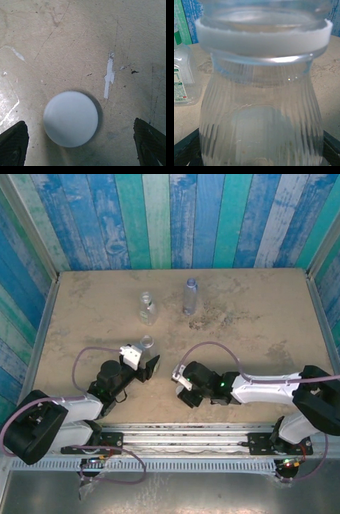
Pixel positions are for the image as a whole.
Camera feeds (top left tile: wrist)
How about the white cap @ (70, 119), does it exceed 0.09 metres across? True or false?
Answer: false
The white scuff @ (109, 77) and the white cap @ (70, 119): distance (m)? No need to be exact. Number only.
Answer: 0.04
